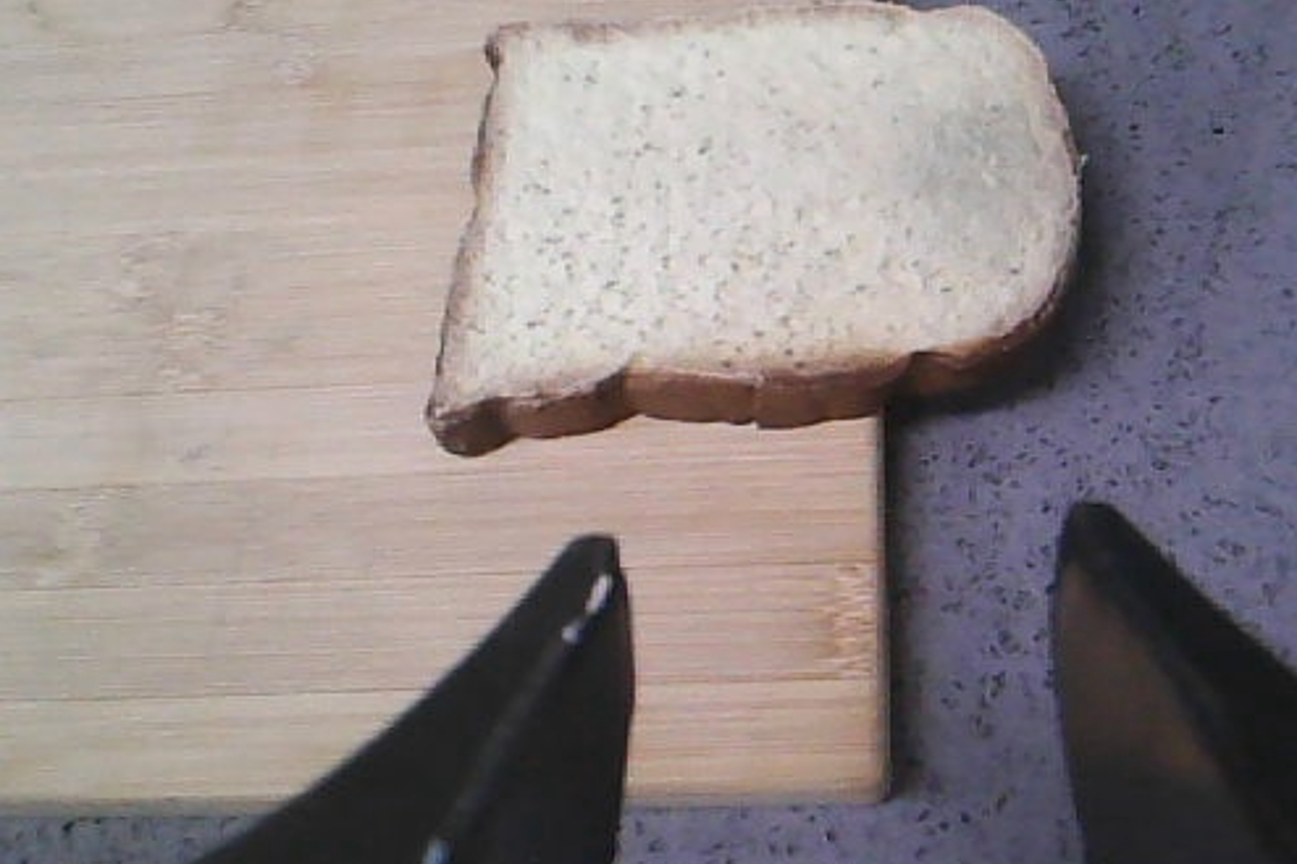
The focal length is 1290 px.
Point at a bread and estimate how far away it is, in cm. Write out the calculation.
Pixel: (773, 216)
Endpoints: (462, 241), (1077, 201)
Apparent span = √((1077 - 462)² + (241 - 201)²) = 616 px
Actual span ≈ 13.5 cm
Distance = focal length · actual span / apparent span = 1290 · 13.5 / 616 = 28.3 cm
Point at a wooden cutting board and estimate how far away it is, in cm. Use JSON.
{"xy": [248, 555], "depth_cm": 26.9}
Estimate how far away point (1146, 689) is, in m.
0.09
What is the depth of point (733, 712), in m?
0.24
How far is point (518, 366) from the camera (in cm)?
26.9
